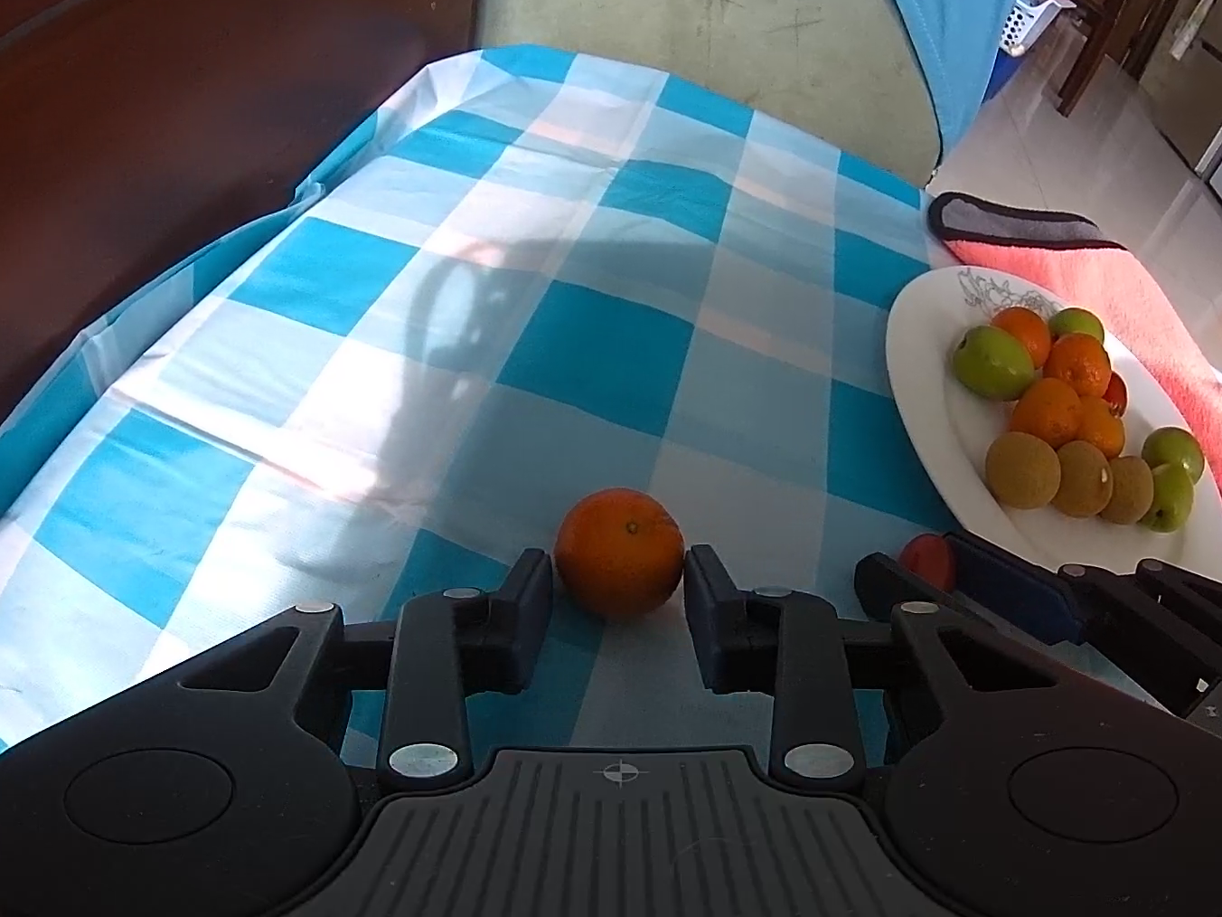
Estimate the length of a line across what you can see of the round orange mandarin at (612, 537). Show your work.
Real size ≈ 3.1 cm
Opposite edges: (590, 494), (650, 613)
Size in pixels = √((650 − 590)² + (613 − 494)²) = 133 px
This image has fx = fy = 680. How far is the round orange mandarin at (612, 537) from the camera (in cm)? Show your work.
Depth = focal length × real size / size in pixels = 680 × 3.1 / 133 = 15.8 cm
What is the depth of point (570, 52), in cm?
37.1
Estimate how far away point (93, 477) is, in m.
0.160
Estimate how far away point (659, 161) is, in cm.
32.8
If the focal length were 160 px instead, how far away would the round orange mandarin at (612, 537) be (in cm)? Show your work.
Depth = focal length × real size / size in pixels = 160 × 3.1 / 133 = 3.7 cm
